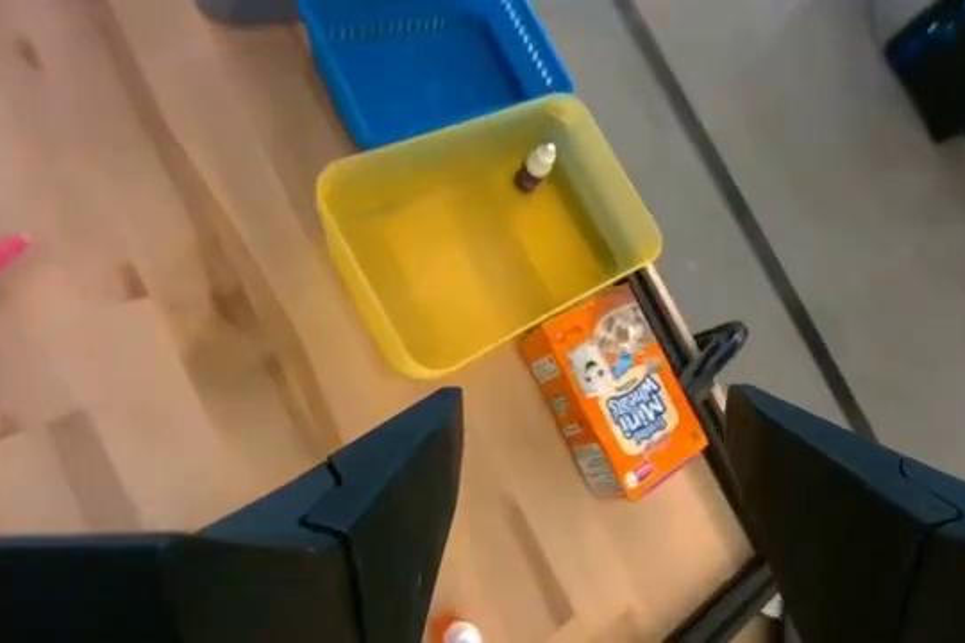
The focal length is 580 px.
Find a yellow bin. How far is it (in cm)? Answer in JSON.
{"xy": [467, 256], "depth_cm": 39.1}
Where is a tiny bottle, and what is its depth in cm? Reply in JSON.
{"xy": [533, 170], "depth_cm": 39.8}
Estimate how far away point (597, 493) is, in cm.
37.4
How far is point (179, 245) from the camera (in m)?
0.322
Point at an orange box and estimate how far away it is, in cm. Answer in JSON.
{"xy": [594, 350], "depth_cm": 36.1}
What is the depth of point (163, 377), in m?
0.301
